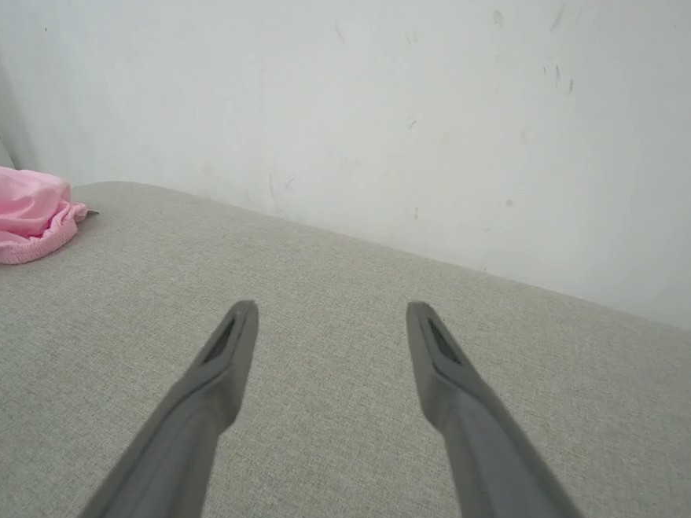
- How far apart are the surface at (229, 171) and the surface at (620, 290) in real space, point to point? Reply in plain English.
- Around 25.1 inches.
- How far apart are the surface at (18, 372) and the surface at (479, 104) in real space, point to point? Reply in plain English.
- Around 20.9 inches.
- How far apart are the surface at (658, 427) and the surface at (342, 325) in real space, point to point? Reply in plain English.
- Around 9.3 inches.
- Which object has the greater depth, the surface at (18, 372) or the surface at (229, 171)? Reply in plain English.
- The surface at (229, 171), it's more distant.
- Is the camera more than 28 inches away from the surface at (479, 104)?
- no
